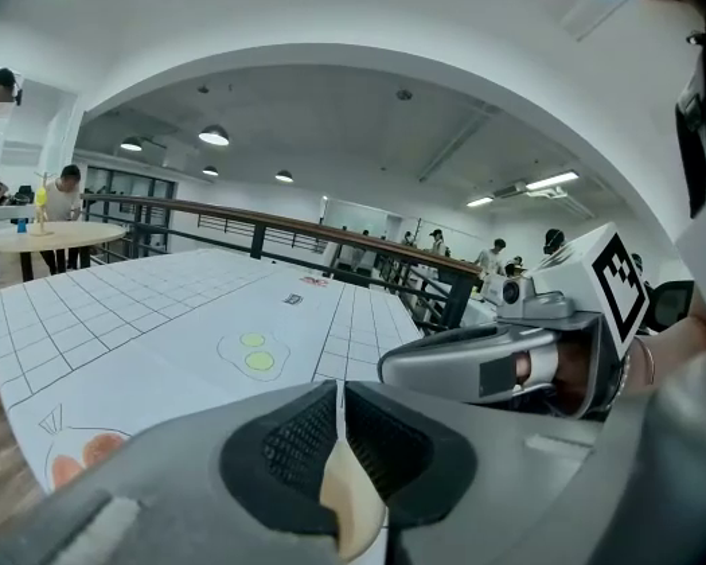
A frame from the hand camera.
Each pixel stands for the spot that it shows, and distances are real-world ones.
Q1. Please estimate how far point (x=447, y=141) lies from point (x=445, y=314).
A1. 12.8 ft

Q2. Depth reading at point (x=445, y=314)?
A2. 4.1 ft

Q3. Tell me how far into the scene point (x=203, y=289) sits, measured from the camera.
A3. 1.5 ft

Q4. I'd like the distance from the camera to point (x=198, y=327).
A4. 1.0 ft

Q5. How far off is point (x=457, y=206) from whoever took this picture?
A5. 17.3 ft

